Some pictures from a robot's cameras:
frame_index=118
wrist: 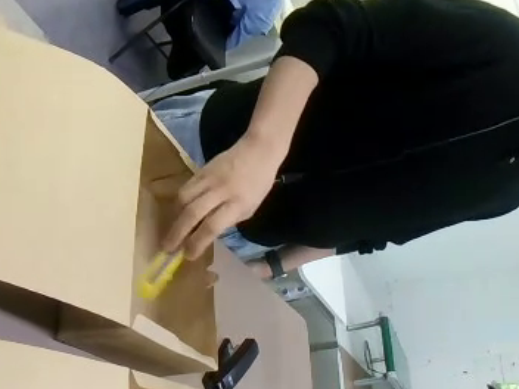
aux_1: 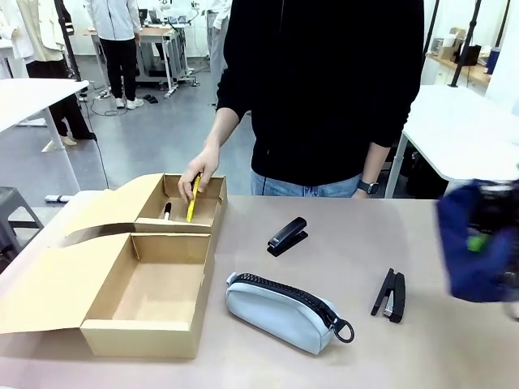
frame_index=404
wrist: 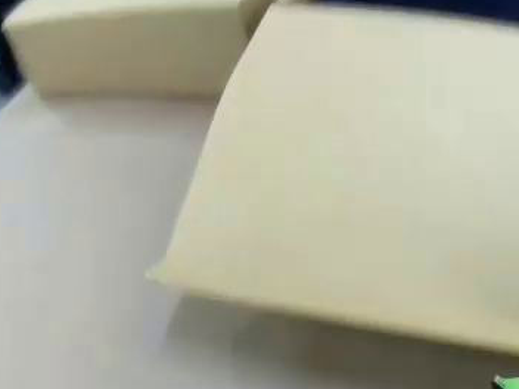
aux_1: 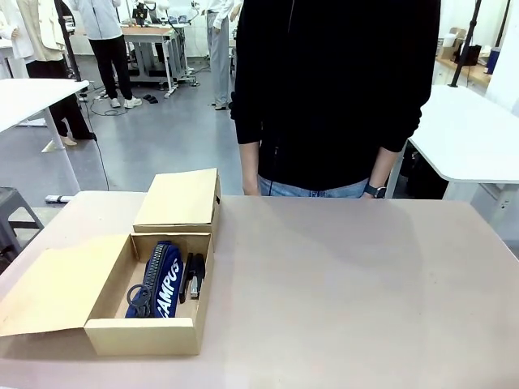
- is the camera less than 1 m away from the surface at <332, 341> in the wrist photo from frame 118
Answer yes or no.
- no
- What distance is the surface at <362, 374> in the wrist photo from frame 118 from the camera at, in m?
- 2.280 m
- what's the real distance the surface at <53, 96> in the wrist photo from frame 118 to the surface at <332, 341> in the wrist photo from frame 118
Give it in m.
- 1.822 m
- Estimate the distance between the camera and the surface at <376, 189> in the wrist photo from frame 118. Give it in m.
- 0.841 m
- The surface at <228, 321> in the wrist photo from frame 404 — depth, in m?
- 0.274 m
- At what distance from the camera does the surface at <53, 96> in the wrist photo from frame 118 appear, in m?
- 0.451 m
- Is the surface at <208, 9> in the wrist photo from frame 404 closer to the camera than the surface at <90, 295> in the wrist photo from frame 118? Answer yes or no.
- yes
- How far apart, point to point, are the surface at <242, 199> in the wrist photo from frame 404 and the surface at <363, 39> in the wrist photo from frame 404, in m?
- 0.124 m
